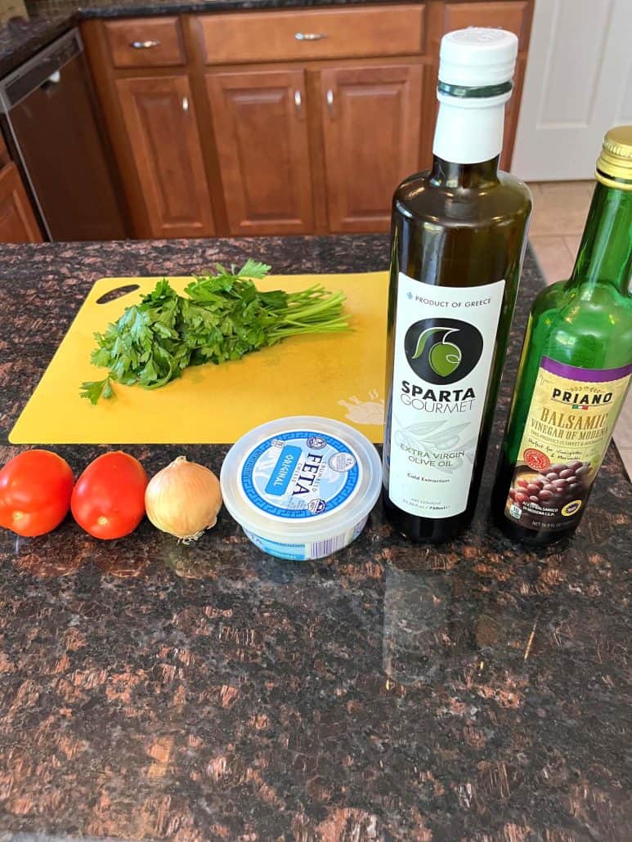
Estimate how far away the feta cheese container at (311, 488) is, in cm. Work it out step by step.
Endpoints: (220, 488), (381, 488)
Actual size ≈ 14.6 cm
Apparent size = 381 − 220 = 161 px
Focal length ≈ 640 px
Depth = focal length × actual size / apparent size = 640 × 14.6 / 161 = 58.0 cm
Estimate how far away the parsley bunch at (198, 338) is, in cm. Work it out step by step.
Endpoints: (80, 386), (344, 304)
Actual size ≈ 35.8 cm
Apparent size = √((344 − 80)² + (386 − 304)²) = 276 px
Depth = focal length × actual size / apparent size = 640 × 35.8 / 276 = 83.0 cm
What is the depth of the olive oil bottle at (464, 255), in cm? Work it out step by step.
Endpoints: (471, 28), (442, 543)
Actual size ≈ 36.0 cm
Apparent size = √((471 − 442)² + (543 − 28)²) = 516 px
Depth = focal length × actual size / apparent size = 640 × 36.0 / 516 = 44.7 cm
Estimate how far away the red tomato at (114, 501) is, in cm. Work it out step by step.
Endpoints: (109, 451), (108, 540)
Actual size ≈ 8.2 cm
Apparent size = √((109 − 108)² + (540 − 451)²) = 89 px
Depth = focal length × actual size / apparent size = 640 × 8.2 / 89 = 59.0 cm
